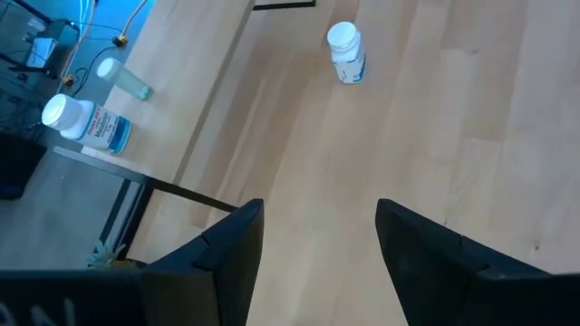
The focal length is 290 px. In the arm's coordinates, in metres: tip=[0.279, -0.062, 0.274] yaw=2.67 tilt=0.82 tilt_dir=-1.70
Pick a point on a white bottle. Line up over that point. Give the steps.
White bottle: pixel (87, 121)
Spot straight below the gripper: (381, 270)
Gap right in the picture ≈ -0.300 m
Gap up in the picture ≈ 0.158 m
Picture right, in the arm's axes = (cos(yaw), sin(yaw)) = (cos(2.67), sin(2.67)) = (-0.891, 0.454)
Picture up, in the arm's axes = (-sin(yaw), cos(yaw)) = (-0.454, -0.891)
Move = gap right × picture right + gap up × picture up = -0.300 × (-0.891, 0.454) + 0.158 × (-0.454, -0.891) = (0.196, -0.277) m
Goal = tip + move = (0.279, -0.062) + (0.196, -0.277) = (0.475, -0.339) m
Distance to move = √(0.196² + (-0.277)²) = 0.339 m
Lined up before the move (within 0.02 m)? 0.339 ≥ 0.02, so no
